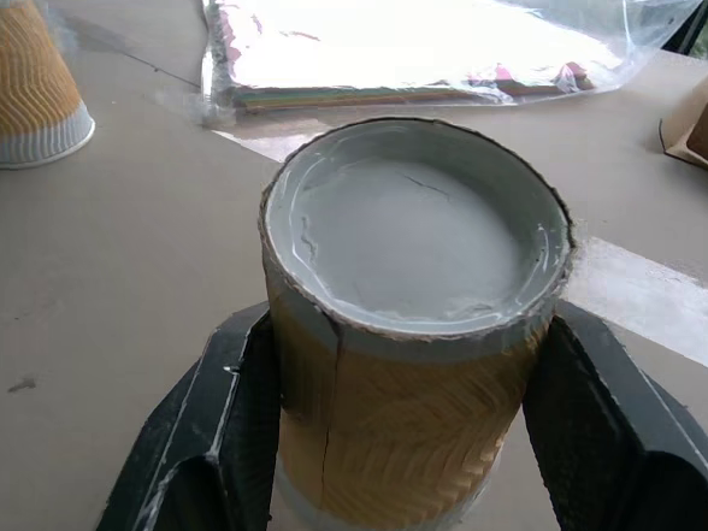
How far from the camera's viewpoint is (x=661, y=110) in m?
0.363

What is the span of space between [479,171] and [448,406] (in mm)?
46

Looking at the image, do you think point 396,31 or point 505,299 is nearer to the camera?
point 505,299

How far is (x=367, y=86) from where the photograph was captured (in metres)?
0.335

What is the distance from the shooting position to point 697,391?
0.590 feet

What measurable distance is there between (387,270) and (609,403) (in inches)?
1.45

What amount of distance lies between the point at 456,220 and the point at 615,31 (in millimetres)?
434

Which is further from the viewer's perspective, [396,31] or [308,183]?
[396,31]

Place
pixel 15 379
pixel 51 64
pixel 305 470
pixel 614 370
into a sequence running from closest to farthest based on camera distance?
1. pixel 614 370
2. pixel 305 470
3. pixel 15 379
4. pixel 51 64

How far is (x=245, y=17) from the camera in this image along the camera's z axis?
1.342ft

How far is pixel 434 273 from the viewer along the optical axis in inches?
3.05

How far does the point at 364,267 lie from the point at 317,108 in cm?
27.8

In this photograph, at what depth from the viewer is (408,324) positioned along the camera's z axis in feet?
0.225

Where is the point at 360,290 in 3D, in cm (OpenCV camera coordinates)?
(0.1, 0.4, 7.4)

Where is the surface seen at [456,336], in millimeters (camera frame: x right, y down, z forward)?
(14, 10, 66)

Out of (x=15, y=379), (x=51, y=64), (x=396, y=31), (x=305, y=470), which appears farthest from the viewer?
(x=396, y=31)

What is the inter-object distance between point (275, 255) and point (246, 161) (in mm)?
217

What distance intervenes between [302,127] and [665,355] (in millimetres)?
238

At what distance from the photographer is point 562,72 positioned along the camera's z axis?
376 mm

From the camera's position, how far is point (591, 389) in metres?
0.067

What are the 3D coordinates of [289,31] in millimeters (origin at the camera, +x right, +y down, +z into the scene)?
(-54, -197, 395)

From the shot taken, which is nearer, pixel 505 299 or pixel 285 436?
pixel 505 299

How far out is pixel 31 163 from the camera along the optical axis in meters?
0.257
